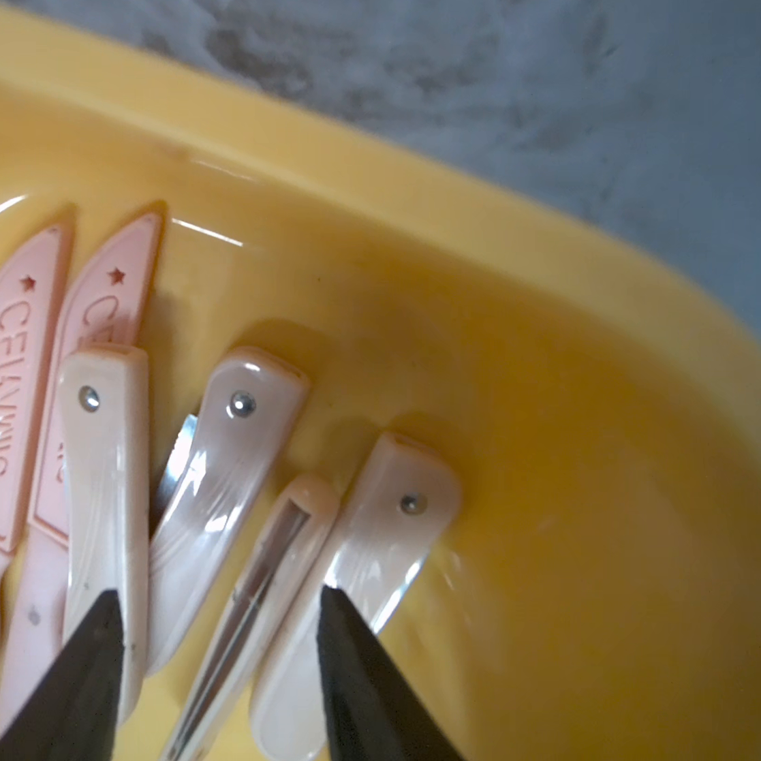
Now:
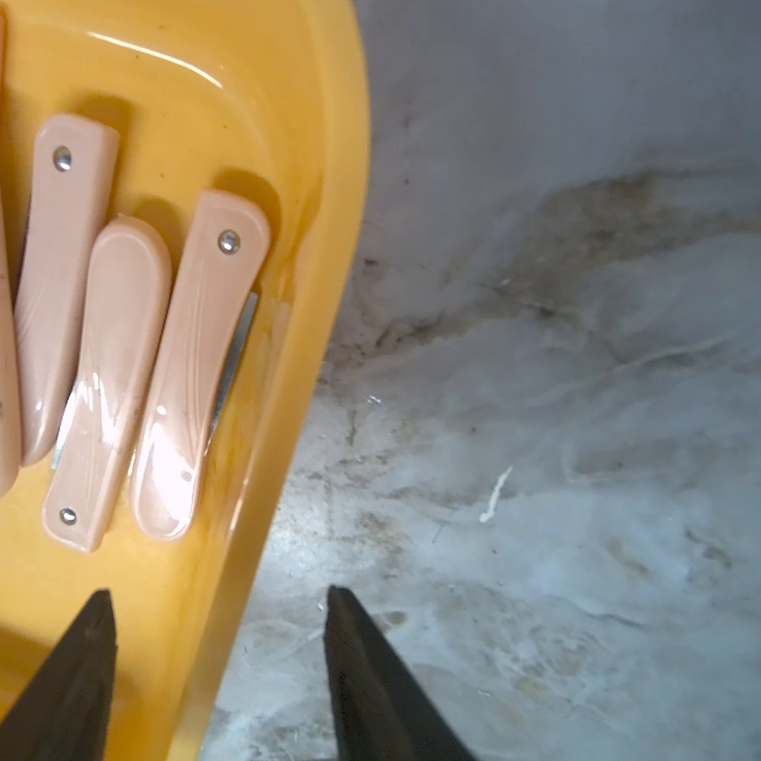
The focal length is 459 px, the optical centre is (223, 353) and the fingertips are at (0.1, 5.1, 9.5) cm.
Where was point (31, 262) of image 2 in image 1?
[182, 501]
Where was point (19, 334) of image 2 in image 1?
[154, 564]
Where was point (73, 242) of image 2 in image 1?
[240, 491]
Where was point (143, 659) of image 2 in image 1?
out of view
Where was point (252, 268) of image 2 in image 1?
[435, 530]
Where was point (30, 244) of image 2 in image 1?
[184, 481]
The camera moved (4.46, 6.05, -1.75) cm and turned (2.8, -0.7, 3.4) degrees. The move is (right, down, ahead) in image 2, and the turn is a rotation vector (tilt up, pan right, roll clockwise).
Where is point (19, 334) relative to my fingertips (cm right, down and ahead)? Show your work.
Same point in image 1: (154, 564)
Lens distortion: small
With the camera's turn undone = (154, 564) rotated by (-2.8, 0.7, -3.4) degrees = (172, 595)
Parallax in y = 595 − 334 = 261 px
Pixels from centre = 595 − 353 = 242 px
Depth = (focal length × move down − pixels from centre × move ahead) / parallax = (459 × 6.05 − 242 × (-1.75)) / 261 = (2776.95 − (-423.5)) / 261 = 3200.45 / 261 = 12.3 cm
Right of the camera = (x − centre x) × depth / focal length = (19 − 223) × 12.3 / 459 = -5.5 cm
Down from the camera = (y − centre y) × depth / focal length = (334 − 353) × 12.3 / 459 = -0.5 cm
Offset = (right, down, depth) − fingertips = (-5.5, -0.5, 12.3) − (0.1, 5.1, 9.5) = (-5.6, -5.6, 2.8) cm
Between the fingers? no
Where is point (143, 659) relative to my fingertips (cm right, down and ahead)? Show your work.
Same point in image 1: out of view, so can't triangulate
Depth by eye ≈ 16.3 cm
Right of the camera ≈ -2.8 cm
Down from the camera ≈ 10.1 cm
Offset = (right, down, depth) − fingertips = (-2.8, 10.1, 16.3) − (0.1, 5.1, 9.5) = (-2.9, 5.0, 6.8) cm
Between the fingers? no
